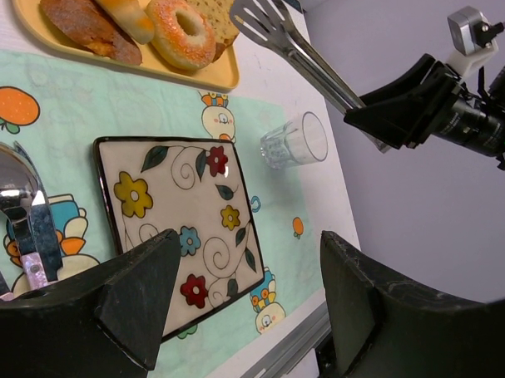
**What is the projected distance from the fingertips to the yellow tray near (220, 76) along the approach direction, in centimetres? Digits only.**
38.7

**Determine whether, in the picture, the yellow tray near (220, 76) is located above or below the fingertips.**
above

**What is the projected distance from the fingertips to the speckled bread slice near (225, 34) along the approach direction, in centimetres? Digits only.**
41.6

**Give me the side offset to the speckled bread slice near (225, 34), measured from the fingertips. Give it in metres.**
0.050 to the left

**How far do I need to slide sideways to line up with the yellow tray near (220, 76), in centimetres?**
5.8 to the left

